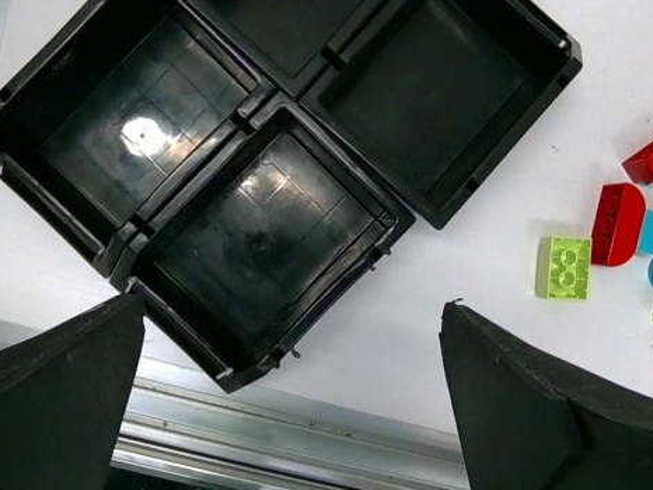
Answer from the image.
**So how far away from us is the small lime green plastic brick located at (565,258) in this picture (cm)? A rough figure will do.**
Approximately 42 cm

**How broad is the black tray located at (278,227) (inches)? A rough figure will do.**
Approximately 5 in

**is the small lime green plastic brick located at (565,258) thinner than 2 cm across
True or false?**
False

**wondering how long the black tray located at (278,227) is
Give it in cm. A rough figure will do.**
Approximately 17 cm

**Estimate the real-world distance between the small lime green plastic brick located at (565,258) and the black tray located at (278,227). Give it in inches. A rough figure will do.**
Approximately 9 in

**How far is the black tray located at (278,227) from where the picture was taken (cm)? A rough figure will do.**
Approximately 42 cm

